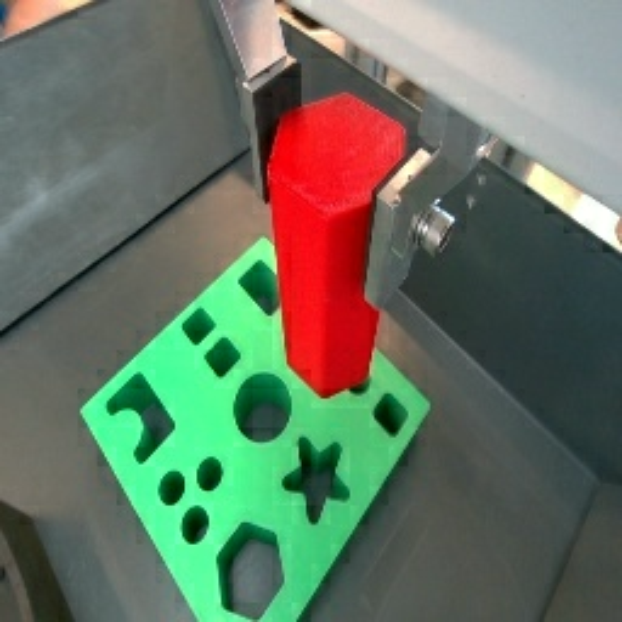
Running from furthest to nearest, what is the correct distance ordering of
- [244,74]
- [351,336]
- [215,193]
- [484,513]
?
1. [215,193]
2. [484,513]
3. [351,336]
4. [244,74]

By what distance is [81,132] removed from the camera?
1.486 ft

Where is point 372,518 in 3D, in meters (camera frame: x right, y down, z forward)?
(0.064, 0.146, 0.353)

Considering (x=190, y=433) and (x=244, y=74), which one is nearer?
(x=244, y=74)

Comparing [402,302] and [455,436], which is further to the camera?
[402,302]

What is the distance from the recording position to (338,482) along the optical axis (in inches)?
12.85

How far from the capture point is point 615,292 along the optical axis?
11.82 inches

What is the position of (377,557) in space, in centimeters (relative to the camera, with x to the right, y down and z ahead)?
(6.6, 16.7, 33.9)

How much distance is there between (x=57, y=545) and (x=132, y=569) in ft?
0.238

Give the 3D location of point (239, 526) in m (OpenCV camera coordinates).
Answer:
(-0.052, 0.130, 0.304)

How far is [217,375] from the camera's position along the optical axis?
395 mm

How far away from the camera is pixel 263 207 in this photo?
0.533 metres

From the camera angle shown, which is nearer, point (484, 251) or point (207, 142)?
point (484, 251)

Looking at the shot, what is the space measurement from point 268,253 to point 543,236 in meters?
0.267

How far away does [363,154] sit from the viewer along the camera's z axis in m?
0.128

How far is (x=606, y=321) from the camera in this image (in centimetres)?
31.3

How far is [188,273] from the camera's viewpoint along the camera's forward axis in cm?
47.8

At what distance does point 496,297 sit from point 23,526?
46.4 cm

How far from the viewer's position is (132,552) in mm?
336

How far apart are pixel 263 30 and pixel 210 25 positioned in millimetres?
492

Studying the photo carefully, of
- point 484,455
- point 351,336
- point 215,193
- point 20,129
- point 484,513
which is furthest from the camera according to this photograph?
point 215,193

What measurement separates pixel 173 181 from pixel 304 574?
0.422 meters

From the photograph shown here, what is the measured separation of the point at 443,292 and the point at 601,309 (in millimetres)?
146
